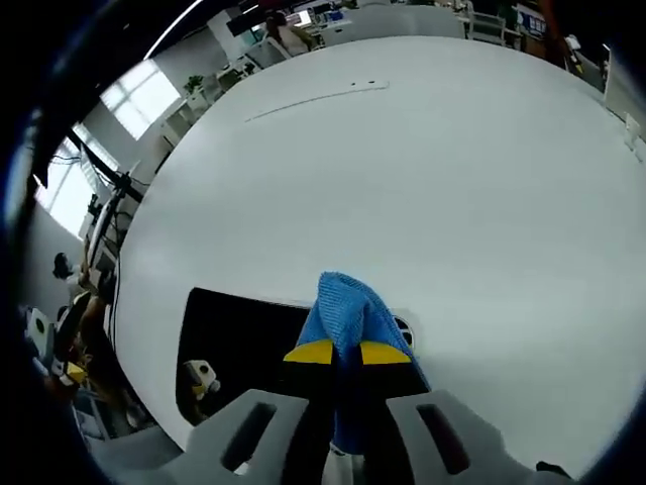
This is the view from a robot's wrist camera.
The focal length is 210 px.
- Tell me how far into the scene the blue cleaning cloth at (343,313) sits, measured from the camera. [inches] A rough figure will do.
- 4 in from the camera.
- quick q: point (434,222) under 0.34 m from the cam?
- yes
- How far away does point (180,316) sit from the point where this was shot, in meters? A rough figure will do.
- Estimated at 0.18 m.
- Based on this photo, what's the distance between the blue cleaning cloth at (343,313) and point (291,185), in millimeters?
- Just about 156 mm.
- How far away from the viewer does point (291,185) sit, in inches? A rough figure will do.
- 8 in.
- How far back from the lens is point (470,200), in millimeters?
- 145 mm from the camera.
